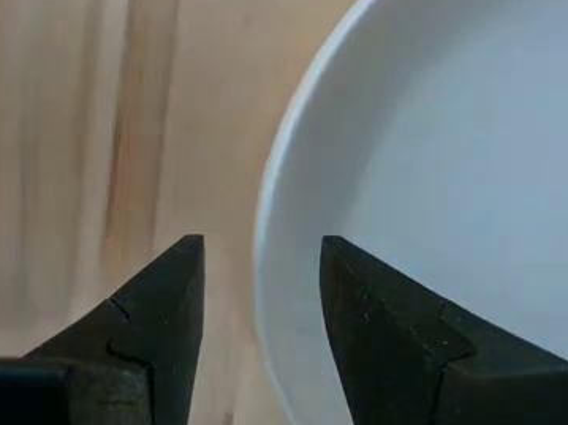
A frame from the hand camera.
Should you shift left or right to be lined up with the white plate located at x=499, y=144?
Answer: Right.
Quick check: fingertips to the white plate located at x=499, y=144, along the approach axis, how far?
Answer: About 4.6 centimetres.
